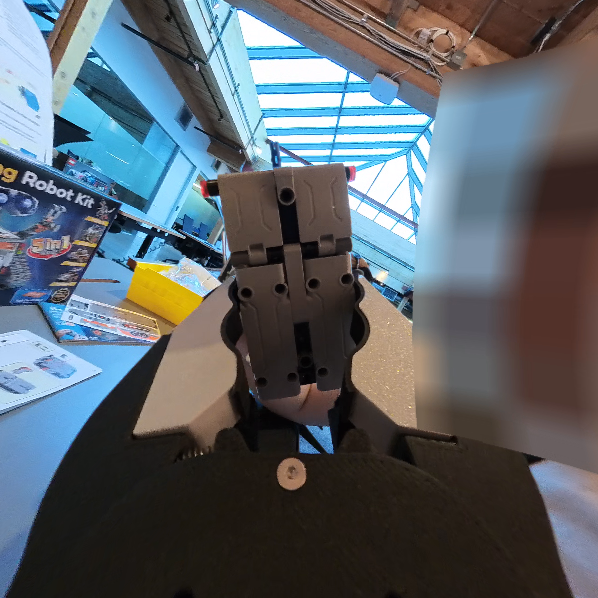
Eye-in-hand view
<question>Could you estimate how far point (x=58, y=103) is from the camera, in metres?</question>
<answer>Point (x=58, y=103) has a depth from the camera of 2.321 m.</answer>
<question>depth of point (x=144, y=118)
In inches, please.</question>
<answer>Along the camera's viewing axis, point (x=144, y=118) is 188.0 in out.</answer>
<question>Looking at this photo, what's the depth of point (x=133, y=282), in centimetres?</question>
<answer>In this image, the depth of point (x=133, y=282) is roughly 64.5 cm.</answer>
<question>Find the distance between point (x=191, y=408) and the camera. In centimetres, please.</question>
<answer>Looking through the camera, point (x=191, y=408) is about 6.6 cm away.</answer>
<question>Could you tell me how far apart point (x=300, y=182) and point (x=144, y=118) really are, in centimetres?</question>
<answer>The Euclidean distance from point (x=300, y=182) to point (x=144, y=118) measures 647.2 cm.</answer>
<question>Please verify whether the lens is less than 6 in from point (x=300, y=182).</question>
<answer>Yes</answer>
